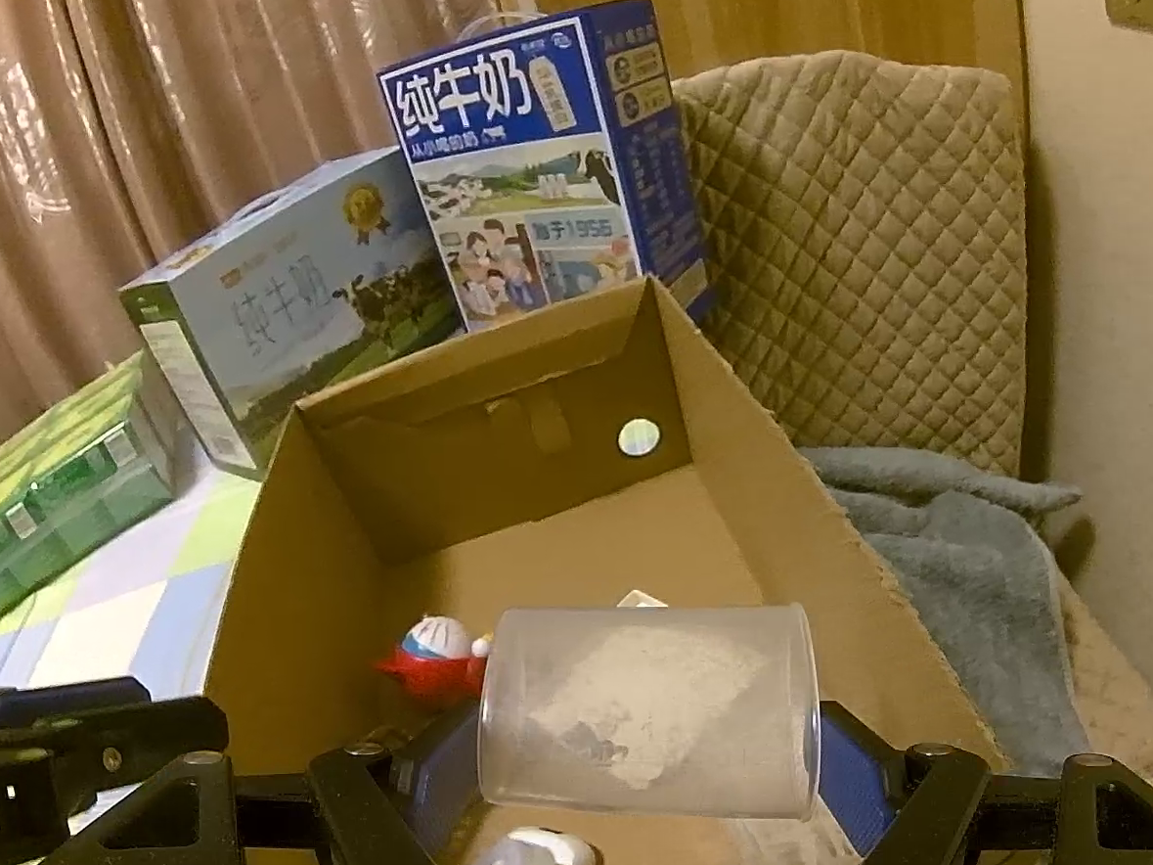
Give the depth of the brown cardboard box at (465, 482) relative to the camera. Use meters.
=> around 0.422 m
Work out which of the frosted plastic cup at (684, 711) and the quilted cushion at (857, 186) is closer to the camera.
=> the frosted plastic cup
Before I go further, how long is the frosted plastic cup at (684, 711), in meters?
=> around 0.064 m
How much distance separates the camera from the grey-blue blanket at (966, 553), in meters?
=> around 0.640 m
